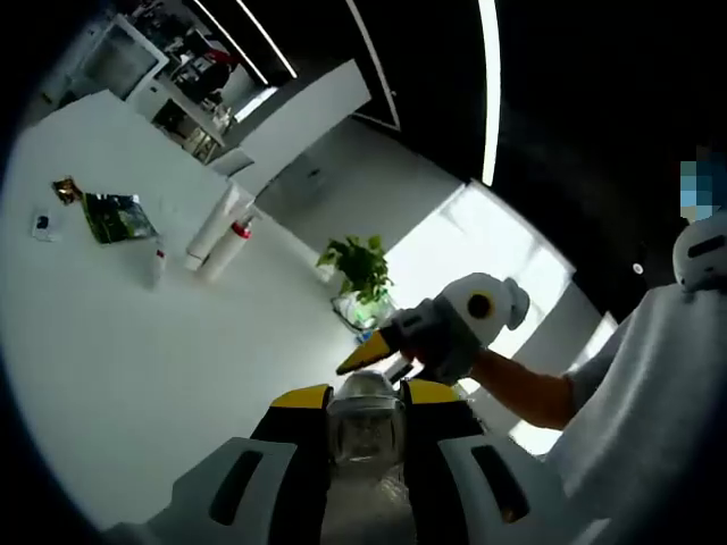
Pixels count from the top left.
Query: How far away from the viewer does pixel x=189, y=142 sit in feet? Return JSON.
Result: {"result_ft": 9.3}
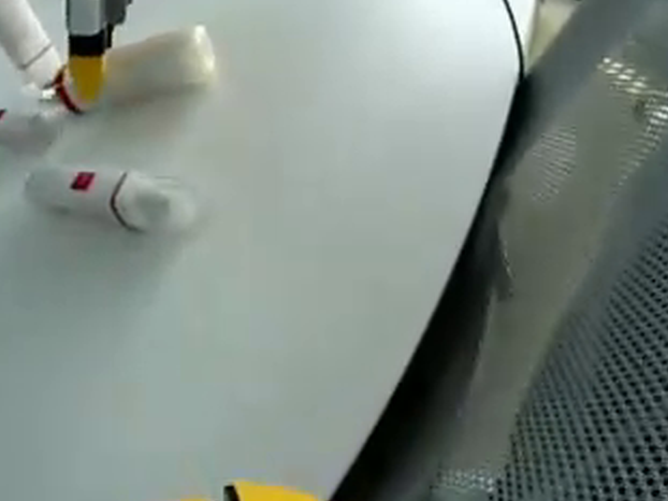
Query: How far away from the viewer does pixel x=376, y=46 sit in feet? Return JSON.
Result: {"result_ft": 1.1}
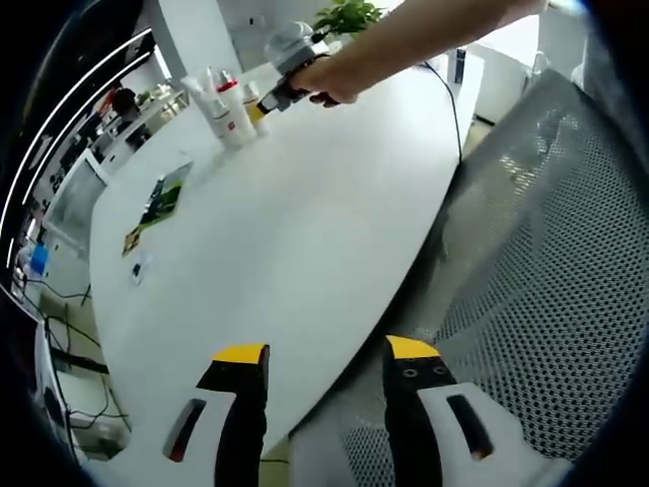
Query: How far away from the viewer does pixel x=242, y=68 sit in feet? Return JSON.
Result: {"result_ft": 7.6}
